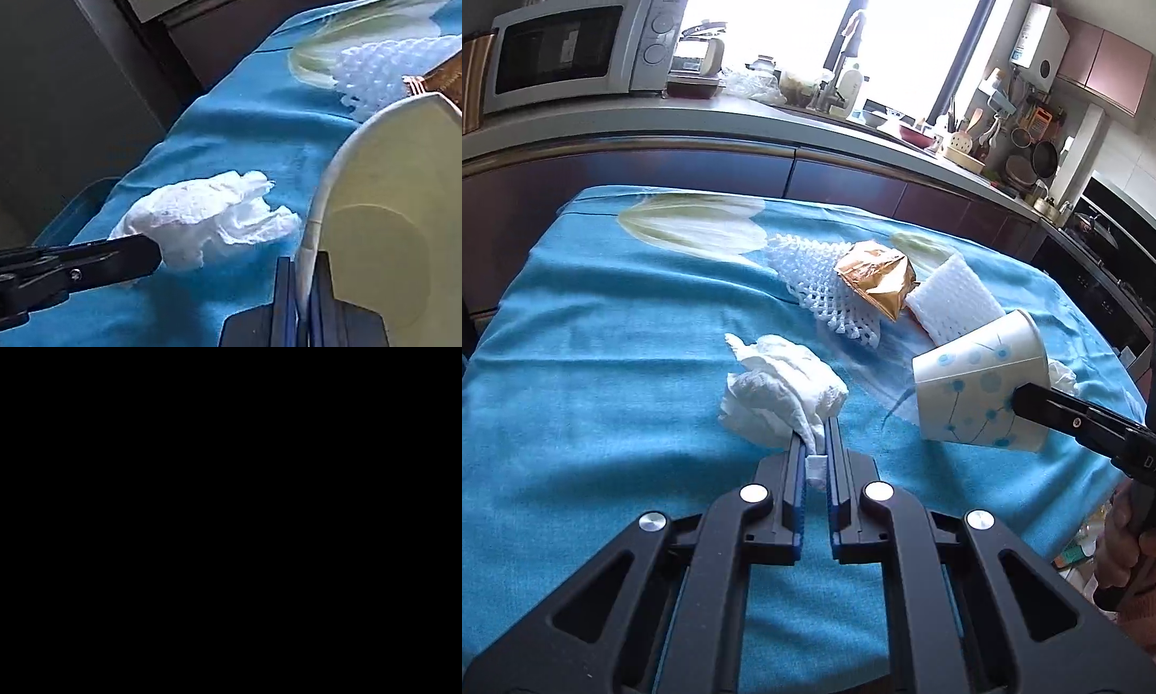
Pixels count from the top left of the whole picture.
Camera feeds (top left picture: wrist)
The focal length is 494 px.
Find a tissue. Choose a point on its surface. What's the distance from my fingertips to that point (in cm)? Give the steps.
Where the fingertips would meet: at (299, 287), depth: about 12.9 cm
Tissue: at (212, 217), depth: about 21.4 cm
Forward = object depth - fingertip depth = 21.4 - 12.9 = 8.5 cm
Right of the fingertips: about -3.7 cm
Down from the fingertips: about -0.7 cm
Distance = sqrt(forward^2 + right^2 + down^2) = sqrt(8.5^2 + (-3.7)^2 + (-0.7)^2) = 9.3 cm
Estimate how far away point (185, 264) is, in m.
0.215
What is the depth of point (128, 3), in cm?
81.2
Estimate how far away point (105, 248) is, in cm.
19.3
